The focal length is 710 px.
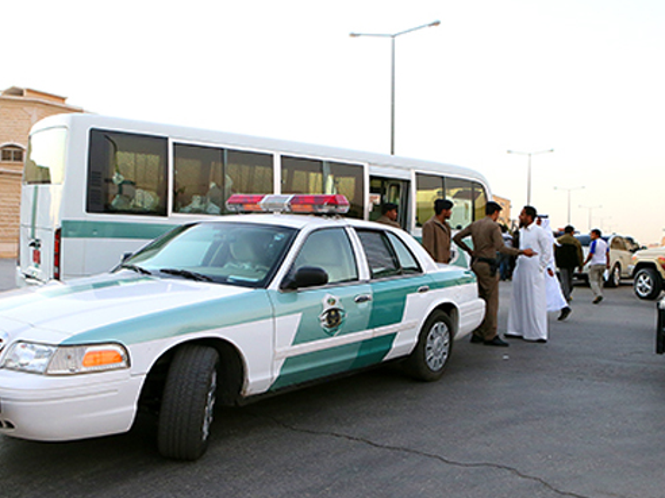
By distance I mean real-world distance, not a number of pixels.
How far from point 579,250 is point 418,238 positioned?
342cm

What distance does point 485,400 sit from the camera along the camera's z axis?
6.21 meters

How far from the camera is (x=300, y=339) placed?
505cm

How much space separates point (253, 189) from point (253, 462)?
6684 mm

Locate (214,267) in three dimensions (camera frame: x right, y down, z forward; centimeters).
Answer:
(-88, 14, 528)

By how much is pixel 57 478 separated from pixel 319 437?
69.5 inches

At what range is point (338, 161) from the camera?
39.4 ft

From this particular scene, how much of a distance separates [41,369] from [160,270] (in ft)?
5.72

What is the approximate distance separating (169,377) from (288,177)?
7.24 meters

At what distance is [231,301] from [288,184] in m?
6.72

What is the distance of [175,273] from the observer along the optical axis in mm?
5230

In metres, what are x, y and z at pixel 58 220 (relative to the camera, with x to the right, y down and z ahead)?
(-3.38, -0.35, 8.71)

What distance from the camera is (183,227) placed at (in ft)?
20.0

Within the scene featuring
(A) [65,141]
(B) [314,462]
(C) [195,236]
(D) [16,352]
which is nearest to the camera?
(D) [16,352]

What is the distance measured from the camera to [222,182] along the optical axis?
1018cm

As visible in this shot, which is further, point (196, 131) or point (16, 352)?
point (196, 131)

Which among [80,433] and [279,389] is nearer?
[80,433]

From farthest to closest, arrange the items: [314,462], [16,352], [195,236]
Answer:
[195,236] → [314,462] → [16,352]

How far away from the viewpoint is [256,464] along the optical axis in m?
4.37

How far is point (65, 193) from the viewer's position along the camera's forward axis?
8735mm

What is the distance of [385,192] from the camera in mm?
13077

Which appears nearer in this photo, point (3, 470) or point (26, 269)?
point (3, 470)

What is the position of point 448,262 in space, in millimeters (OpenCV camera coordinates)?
(1602, 190, 10004)
